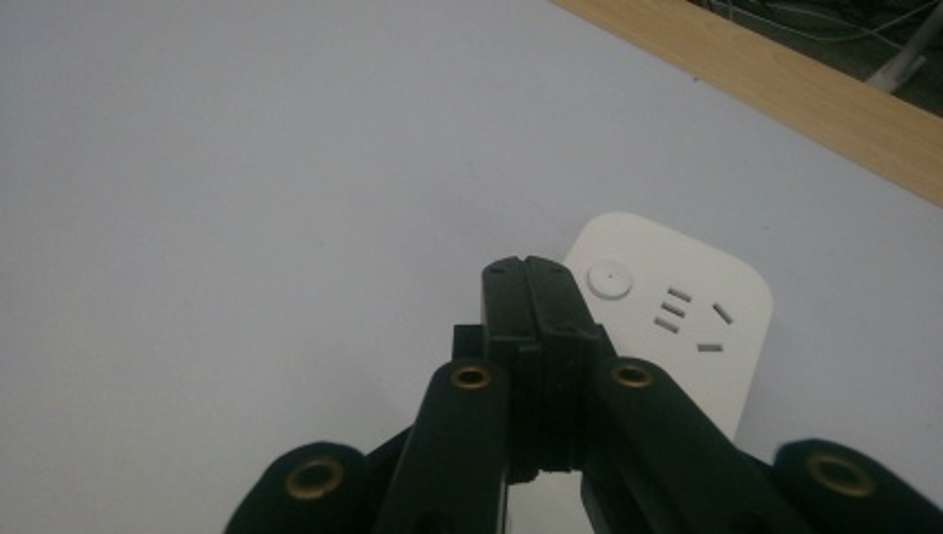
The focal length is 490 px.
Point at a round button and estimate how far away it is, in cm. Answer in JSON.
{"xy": [608, 277], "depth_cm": 15.8}
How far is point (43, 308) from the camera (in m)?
0.19
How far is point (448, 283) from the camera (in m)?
0.20
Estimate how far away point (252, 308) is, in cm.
18.9
